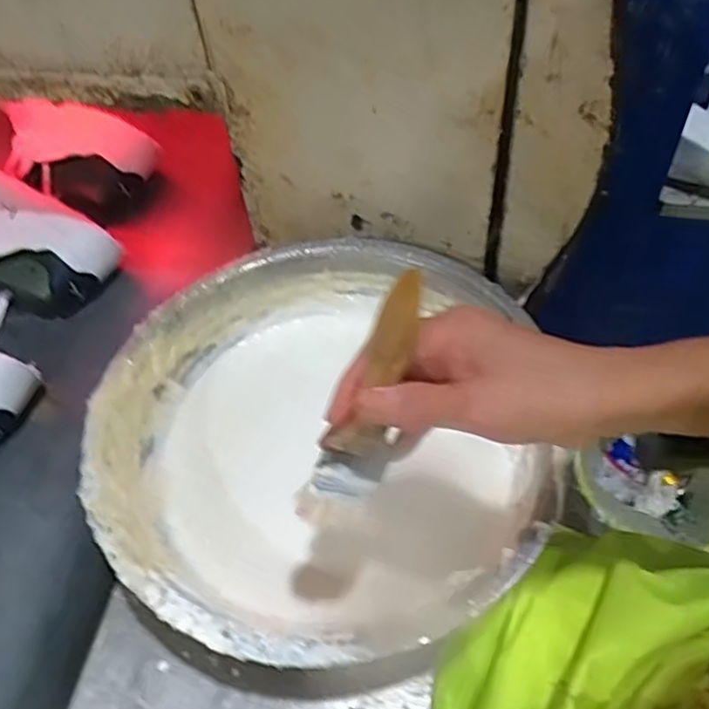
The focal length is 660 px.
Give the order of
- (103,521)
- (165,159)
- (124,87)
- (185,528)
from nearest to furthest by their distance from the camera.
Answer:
(103,521) < (185,528) < (124,87) < (165,159)

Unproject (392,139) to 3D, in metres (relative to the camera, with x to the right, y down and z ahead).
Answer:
(0.030, -0.167, 0.516)

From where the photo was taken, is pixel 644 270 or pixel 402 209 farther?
pixel 644 270

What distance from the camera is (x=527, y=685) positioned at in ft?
1.443

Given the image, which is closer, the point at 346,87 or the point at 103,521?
the point at 103,521

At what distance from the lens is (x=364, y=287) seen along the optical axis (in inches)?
22.71

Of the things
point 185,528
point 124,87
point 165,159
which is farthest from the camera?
point 165,159

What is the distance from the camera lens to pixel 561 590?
1.511 ft

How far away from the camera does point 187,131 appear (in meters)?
0.767

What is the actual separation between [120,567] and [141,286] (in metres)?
0.408

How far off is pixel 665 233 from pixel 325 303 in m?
0.452

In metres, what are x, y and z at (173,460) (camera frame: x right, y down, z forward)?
(-0.142, 0.083, 0.518)

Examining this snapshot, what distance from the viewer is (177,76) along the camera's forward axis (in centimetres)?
51.2

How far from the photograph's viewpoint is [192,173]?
0.809m

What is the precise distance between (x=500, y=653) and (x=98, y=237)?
0.542 m

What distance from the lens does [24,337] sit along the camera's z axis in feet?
2.325

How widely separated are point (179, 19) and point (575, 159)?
0.311m

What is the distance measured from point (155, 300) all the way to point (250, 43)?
1.173ft

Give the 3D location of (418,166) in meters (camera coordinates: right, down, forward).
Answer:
(0.051, -0.151, 0.531)

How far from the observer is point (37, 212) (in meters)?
0.684

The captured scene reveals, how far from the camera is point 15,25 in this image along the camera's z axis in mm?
506

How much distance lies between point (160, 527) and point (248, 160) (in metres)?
0.308
